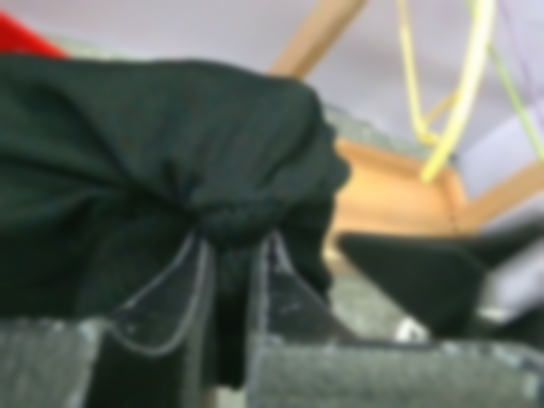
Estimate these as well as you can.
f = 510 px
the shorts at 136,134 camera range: 12.8 centimetres
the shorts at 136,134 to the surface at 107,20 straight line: 72.3 centimetres
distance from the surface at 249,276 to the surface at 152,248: 4.3 centimetres
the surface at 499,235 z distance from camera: 26.6 centimetres
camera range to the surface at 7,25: 64.1 centimetres
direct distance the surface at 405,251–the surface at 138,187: 19.5 centimetres
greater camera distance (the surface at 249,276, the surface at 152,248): the surface at 152,248
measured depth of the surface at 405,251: 29.0 centimetres
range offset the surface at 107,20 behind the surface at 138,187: 63.0 centimetres
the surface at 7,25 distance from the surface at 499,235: 64.6 centimetres
